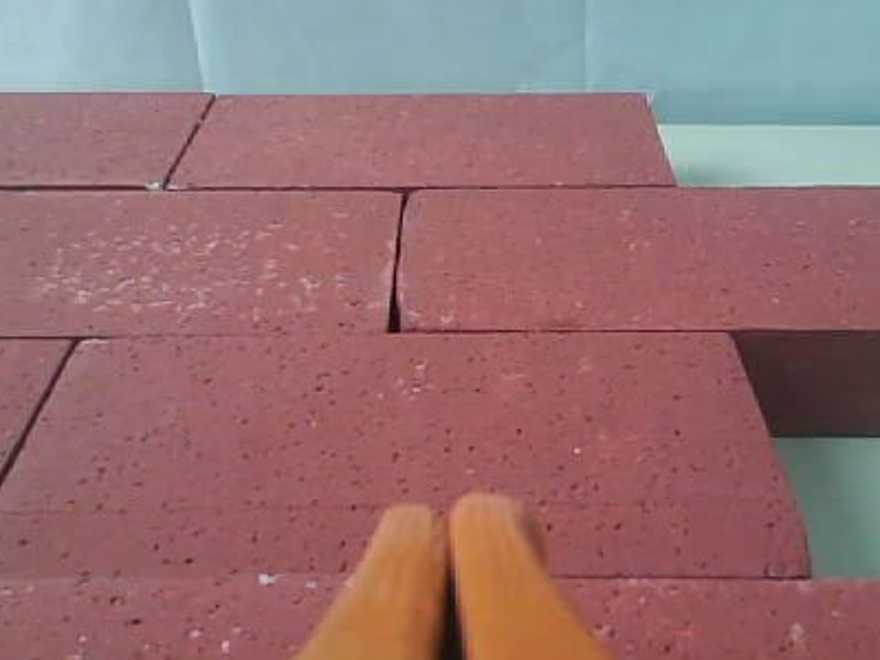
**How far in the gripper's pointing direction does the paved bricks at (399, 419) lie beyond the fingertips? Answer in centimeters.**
21.5

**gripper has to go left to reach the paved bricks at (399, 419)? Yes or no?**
Yes

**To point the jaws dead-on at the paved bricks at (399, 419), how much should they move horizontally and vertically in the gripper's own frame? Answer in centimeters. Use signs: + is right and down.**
[-1.7, 9.0]

